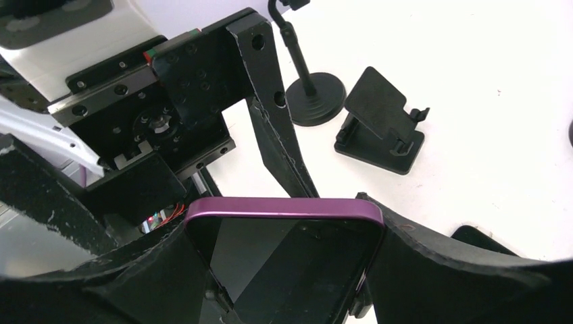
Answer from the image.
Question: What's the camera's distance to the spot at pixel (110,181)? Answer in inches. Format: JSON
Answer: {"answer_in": 6.2}

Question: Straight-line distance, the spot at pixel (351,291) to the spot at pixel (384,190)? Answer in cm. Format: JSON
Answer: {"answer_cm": 29.1}

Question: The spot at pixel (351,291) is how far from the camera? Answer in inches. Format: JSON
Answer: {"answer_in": 4.8}

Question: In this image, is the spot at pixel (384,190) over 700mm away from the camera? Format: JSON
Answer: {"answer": false}

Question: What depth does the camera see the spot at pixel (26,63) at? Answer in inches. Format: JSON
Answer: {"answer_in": 4.6}

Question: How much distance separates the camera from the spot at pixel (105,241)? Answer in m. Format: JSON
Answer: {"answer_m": 0.139}

